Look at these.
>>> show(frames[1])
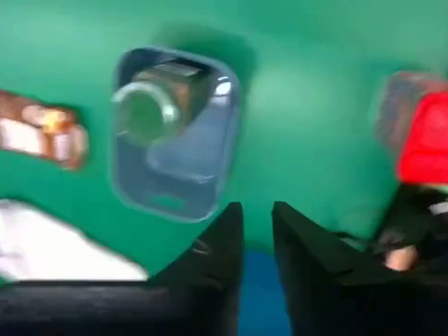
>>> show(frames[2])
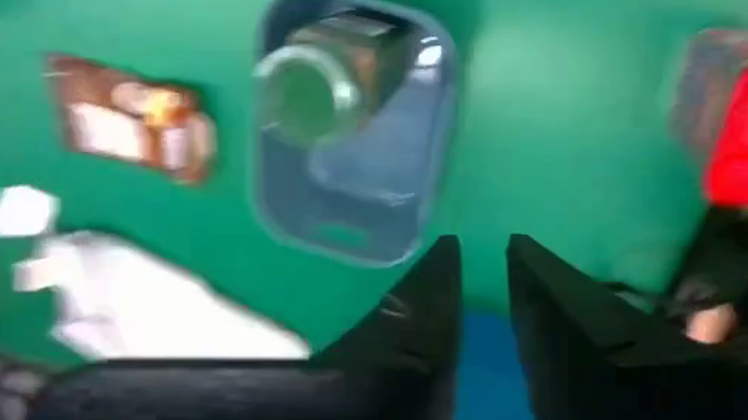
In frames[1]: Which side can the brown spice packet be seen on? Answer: left
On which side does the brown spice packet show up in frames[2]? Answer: left
